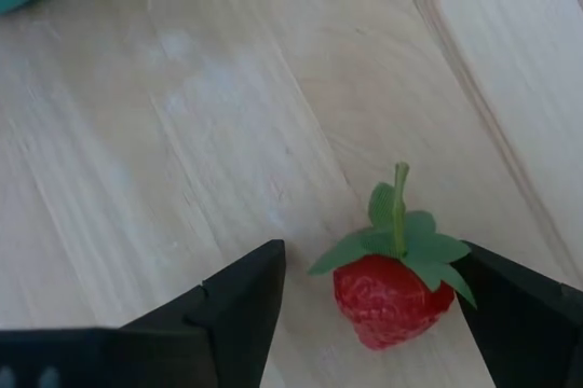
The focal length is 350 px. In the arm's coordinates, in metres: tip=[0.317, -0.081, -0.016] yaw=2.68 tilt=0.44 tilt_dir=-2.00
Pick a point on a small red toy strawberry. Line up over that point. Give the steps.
Small red toy strawberry: pixel (397, 278)
Spot straight below the gripper: (372, 258)
Offset right in the picture ≈ 0.005 m
Offset up in the picture ≈ -0.003 m
Picture right, in the arm's axes = (cos(yaw), sin(yaw)) = (cos(2.68), sin(2.68)) = (-0.895, 0.445)
Picture up, in the arm's axes = (-sin(yaw), cos(yaw)) = (-0.445, -0.895)
Move = offset right · picture right + offset up · picture up = 0.005 · (-0.895, 0.445) + (-0.003) · (-0.445, -0.895) = (-0.003, 0.005) m
New position = tip + move = (0.317, -0.081) + (-0.003, 0.005) = (0.314, -0.076) m
Distance to move = √((-0.003)² + 0.005²) = 0.006 m
Lined up before moving (within 0.02 m)? 0.006 < 0.02, so yes
